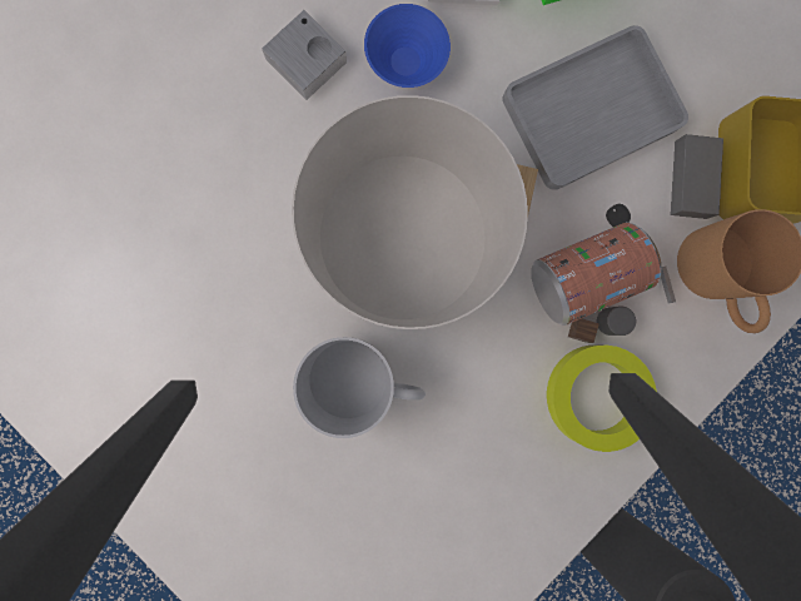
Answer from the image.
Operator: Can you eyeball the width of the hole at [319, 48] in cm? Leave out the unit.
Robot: 2.6
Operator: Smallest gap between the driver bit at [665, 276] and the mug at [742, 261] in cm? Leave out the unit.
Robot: 1.4
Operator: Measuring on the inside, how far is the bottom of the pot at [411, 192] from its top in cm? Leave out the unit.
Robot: 12.8
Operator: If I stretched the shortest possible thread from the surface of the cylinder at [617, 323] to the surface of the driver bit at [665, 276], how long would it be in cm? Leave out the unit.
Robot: 5.2
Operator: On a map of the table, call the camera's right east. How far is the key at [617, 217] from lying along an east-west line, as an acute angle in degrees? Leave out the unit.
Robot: 56
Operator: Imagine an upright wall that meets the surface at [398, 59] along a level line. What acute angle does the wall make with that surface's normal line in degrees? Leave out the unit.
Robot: 1
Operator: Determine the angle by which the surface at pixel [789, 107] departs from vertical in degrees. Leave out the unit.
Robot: 1
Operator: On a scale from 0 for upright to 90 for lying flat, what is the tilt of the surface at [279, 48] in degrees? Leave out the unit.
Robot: 90
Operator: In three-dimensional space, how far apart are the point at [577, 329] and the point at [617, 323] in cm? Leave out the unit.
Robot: 4.1
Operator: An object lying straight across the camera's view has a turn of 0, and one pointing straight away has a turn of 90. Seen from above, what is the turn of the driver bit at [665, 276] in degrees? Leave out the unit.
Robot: 75
